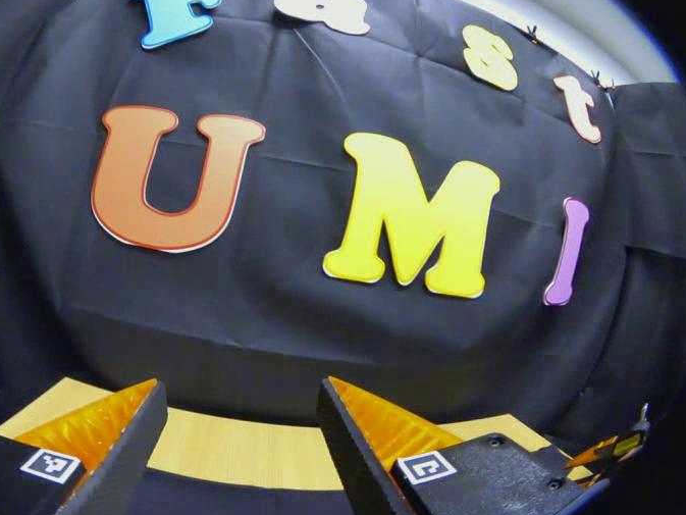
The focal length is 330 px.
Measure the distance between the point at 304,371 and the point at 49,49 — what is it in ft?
3.18

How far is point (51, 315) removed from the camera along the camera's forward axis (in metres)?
0.42

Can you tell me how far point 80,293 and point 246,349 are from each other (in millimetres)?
323

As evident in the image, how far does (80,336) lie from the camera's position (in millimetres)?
433

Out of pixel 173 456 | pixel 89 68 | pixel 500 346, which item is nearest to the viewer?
pixel 173 456

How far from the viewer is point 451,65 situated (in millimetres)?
612

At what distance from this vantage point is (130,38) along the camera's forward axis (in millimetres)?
431

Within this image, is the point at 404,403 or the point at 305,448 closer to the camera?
the point at 305,448

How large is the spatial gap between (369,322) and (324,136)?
0.38 metres

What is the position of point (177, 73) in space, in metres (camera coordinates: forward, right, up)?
(0.473, -0.286, 0.408)

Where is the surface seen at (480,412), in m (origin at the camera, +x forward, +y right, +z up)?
(0.692, 0.380, -0.428)

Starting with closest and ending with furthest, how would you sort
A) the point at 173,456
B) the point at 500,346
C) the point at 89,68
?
1. the point at 173,456
2. the point at 89,68
3. the point at 500,346

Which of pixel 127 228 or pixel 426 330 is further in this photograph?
pixel 426 330

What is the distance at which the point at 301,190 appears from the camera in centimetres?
53.3

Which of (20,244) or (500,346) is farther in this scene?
(500,346)

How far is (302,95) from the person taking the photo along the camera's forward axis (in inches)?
20.99

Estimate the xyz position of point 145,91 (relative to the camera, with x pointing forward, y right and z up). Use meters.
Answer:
(0.457, -0.347, 0.367)

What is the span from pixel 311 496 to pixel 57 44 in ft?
3.61

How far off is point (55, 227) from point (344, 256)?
1.743 ft

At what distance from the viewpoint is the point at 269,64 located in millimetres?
518

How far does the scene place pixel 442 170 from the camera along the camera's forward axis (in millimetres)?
601

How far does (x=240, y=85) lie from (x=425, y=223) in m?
0.45

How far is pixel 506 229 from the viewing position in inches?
25.51
